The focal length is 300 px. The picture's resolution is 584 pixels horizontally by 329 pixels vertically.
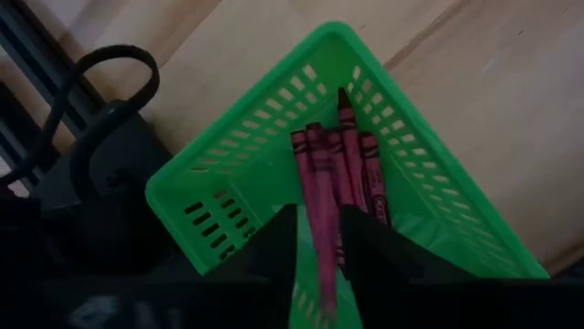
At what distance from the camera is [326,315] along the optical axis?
174mm

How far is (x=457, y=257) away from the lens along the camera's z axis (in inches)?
6.37

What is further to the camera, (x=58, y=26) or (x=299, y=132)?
(x=58, y=26)

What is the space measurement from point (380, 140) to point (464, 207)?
5.5 centimetres

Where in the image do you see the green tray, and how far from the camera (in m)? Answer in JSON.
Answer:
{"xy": [275, 174], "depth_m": 0.178}

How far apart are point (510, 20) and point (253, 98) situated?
0.446 ft

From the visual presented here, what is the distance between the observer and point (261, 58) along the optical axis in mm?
173

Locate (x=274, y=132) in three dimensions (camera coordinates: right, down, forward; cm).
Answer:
(-1.1, -2.0, 16.5)

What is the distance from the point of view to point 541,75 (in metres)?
0.15

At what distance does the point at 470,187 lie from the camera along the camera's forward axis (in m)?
0.11

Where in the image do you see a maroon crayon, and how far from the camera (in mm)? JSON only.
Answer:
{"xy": [321, 247], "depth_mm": 165}

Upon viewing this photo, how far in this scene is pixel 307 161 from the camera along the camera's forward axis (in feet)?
0.54

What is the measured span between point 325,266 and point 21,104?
22.3cm

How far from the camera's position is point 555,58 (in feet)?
0.47

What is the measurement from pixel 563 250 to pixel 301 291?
14.2 centimetres

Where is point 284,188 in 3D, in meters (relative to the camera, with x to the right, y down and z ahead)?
(-0.006, 0.013, 0.178)

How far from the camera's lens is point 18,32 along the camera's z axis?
0.18 m

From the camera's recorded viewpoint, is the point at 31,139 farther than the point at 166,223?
Yes

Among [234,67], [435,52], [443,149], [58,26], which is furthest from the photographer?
[58,26]
